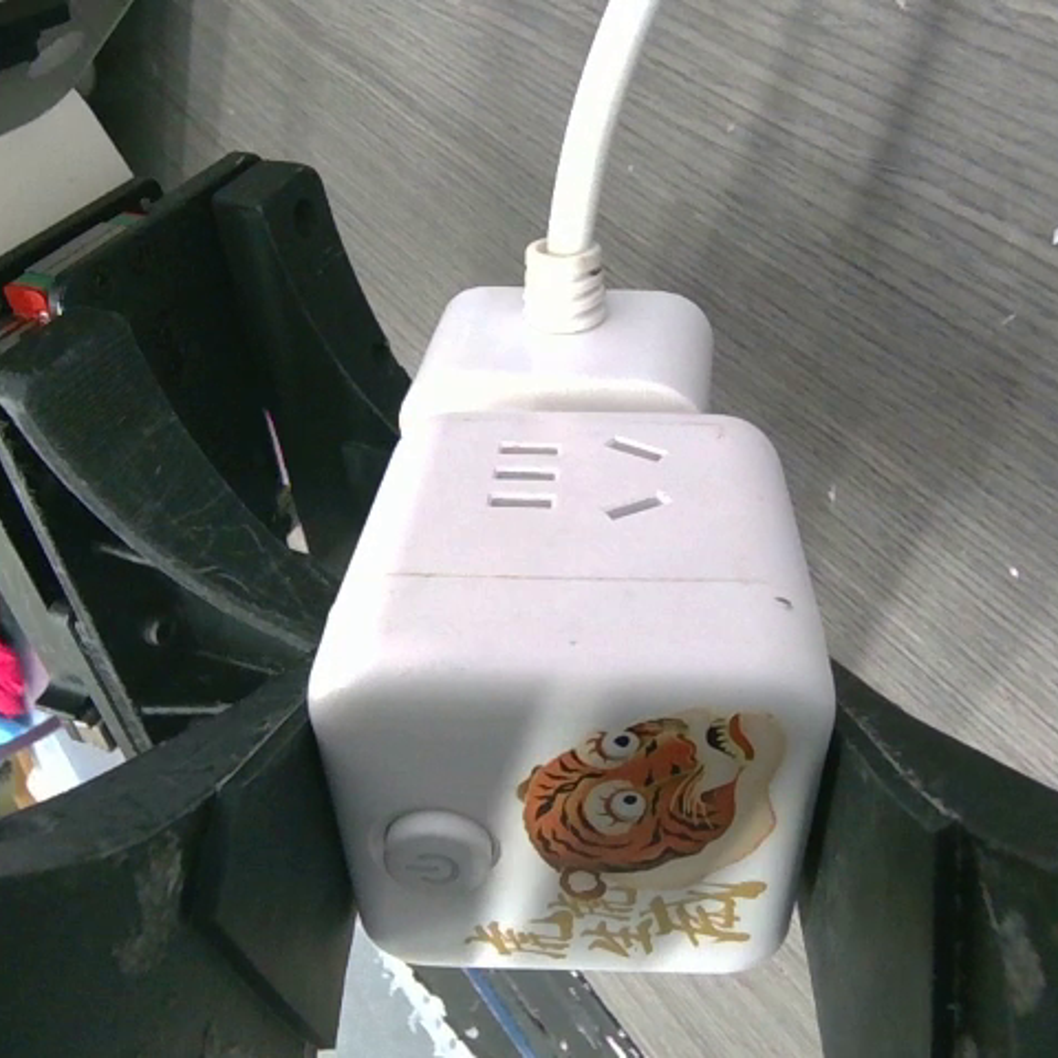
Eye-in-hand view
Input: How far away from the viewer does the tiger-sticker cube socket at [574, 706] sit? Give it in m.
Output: Approximately 0.098 meters.
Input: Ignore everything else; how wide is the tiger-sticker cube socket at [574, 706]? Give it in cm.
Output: Approximately 5.5 centimeters.
